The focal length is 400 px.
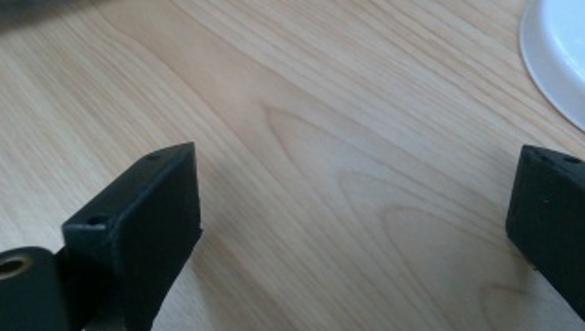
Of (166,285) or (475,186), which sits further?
(475,186)

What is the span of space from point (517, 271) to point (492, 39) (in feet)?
0.248

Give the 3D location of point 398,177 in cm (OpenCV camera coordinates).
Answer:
(2.9, 0.3, 10.8)

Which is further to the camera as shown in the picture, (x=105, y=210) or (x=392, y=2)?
(x=392, y=2)

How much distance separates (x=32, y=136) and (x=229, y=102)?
6.2 centimetres

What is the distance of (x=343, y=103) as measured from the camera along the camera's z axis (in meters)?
0.121

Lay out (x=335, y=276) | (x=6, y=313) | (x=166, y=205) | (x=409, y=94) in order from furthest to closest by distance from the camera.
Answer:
(x=409, y=94), (x=335, y=276), (x=166, y=205), (x=6, y=313)

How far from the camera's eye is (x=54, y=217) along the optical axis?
0.376ft

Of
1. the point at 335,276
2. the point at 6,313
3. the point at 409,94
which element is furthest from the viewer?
the point at 409,94

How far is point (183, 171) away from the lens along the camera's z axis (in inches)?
3.29

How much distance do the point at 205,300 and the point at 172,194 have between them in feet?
0.114

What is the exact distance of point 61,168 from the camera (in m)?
0.121

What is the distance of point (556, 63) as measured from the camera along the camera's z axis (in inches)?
4.33

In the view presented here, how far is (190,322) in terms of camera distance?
0.322 feet

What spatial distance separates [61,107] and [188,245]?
76 millimetres

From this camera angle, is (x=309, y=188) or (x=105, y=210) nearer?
(x=105, y=210)

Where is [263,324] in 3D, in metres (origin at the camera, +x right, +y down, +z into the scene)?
(-0.007, 0.038, 0.096)

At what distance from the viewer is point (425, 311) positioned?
93 millimetres

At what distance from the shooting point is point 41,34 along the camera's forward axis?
149mm

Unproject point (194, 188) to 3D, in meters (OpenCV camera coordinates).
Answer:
(-0.021, 0.005, 0.089)

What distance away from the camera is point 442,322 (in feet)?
0.301

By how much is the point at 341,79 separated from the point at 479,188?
52 millimetres

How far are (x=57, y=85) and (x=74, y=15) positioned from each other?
0.033m
